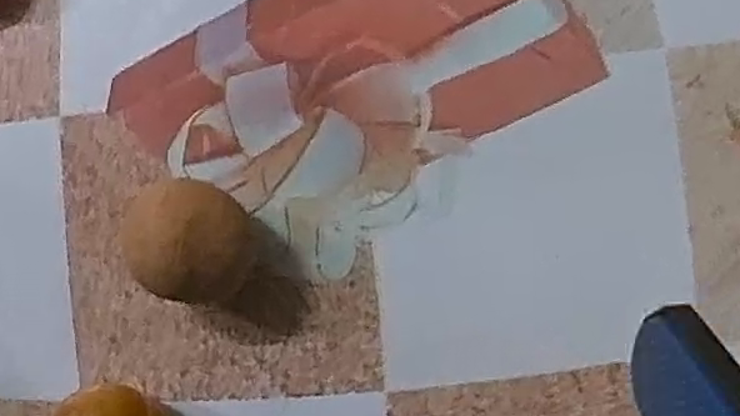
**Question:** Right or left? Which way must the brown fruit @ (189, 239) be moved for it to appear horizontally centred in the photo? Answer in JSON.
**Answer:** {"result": "right"}

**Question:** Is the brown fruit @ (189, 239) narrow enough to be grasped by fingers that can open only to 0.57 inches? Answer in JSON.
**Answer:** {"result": false}

